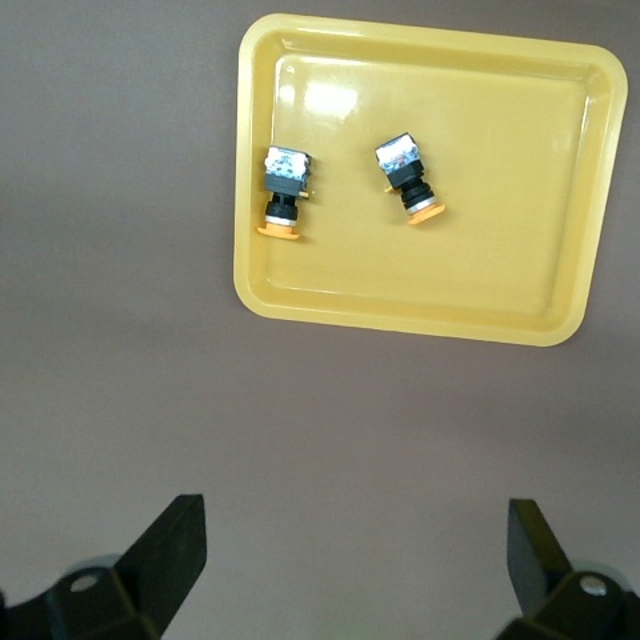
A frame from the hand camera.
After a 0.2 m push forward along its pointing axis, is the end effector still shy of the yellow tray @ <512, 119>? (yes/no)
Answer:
yes
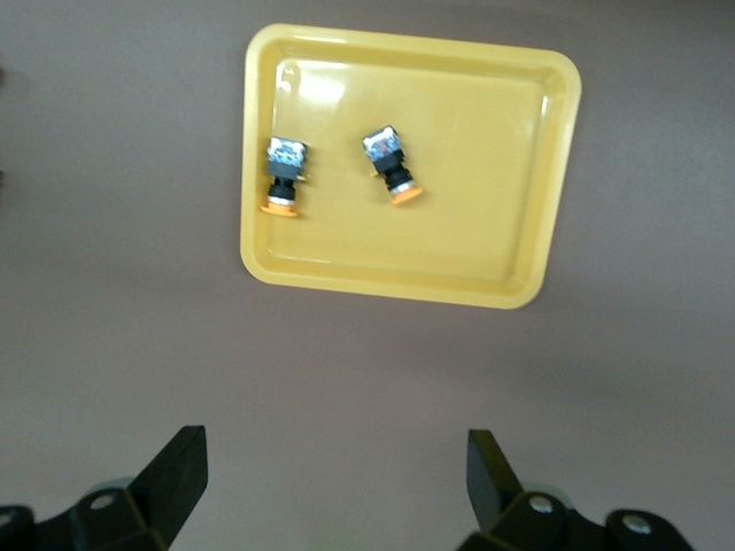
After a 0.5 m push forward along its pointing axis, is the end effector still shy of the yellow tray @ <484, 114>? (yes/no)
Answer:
no
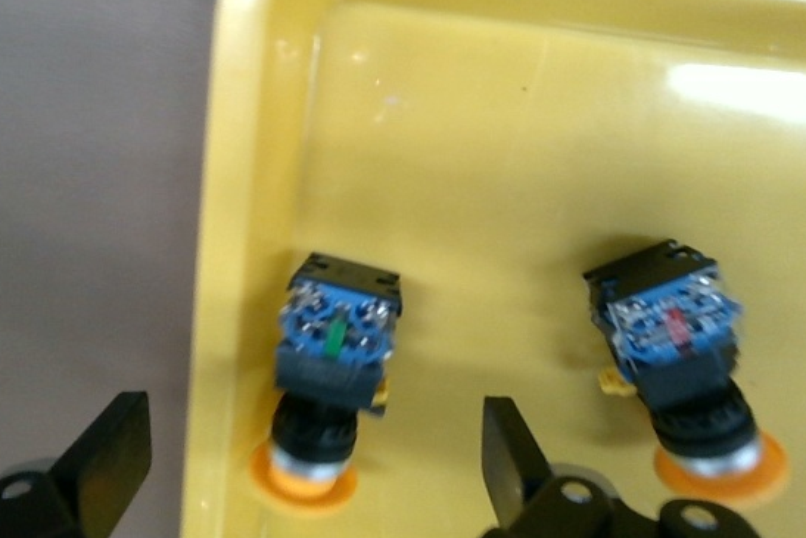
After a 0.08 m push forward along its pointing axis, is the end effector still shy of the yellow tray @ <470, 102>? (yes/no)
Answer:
no
